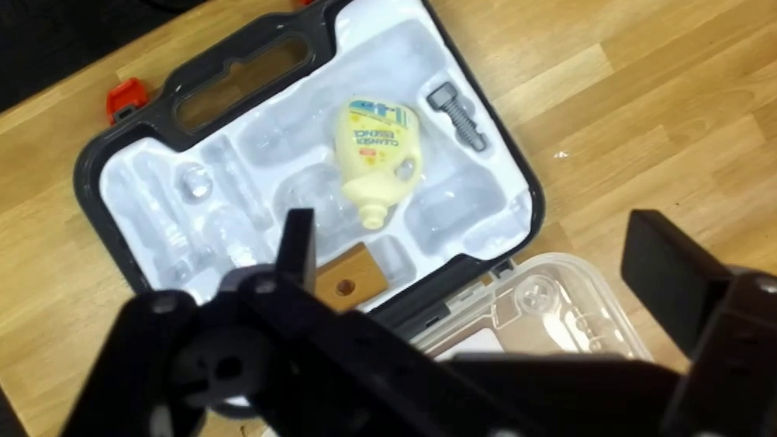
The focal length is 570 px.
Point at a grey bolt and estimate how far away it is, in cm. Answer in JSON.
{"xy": [456, 114], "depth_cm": 40.5}
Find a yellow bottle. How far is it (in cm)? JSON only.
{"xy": [377, 147], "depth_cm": 37.2}
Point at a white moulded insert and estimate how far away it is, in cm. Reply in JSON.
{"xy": [381, 53], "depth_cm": 39.7}
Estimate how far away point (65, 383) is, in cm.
44.2
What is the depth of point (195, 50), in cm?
42.9
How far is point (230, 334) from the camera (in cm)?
11.1
